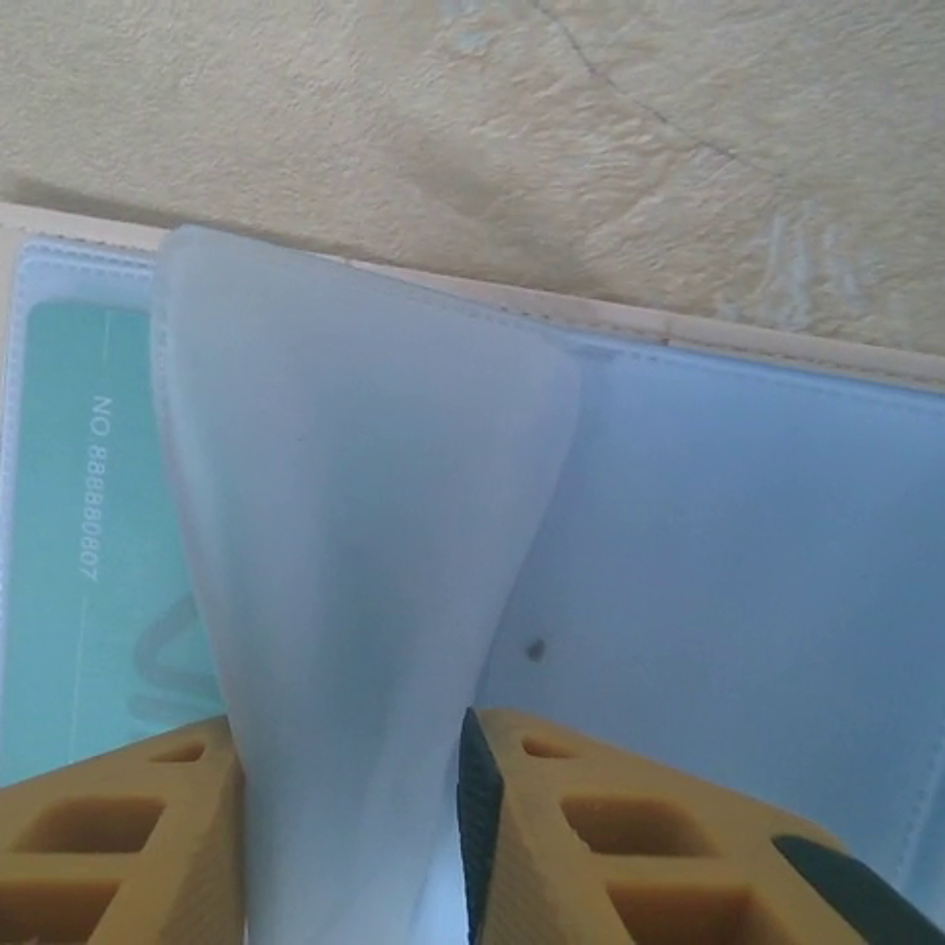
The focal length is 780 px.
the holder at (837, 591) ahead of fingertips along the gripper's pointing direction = 1.4 centimeters
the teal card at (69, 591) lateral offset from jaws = 4.6 centimeters to the left
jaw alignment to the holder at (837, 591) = 6.1 centimeters to the right and 1.4 centimeters up
